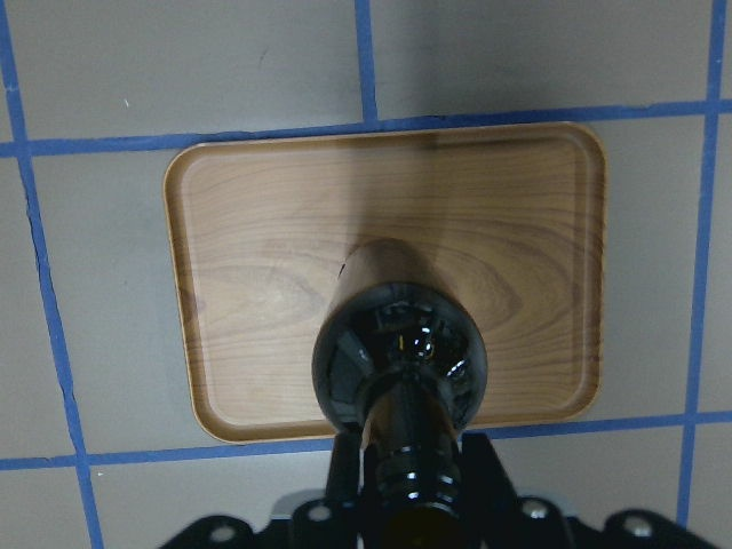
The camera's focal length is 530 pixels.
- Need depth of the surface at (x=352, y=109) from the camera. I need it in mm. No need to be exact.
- 366 millimetres, roughly.
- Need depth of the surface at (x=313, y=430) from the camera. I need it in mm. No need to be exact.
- 415 millimetres, roughly.
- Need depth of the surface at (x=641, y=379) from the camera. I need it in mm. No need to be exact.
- 415 millimetres, roughly.
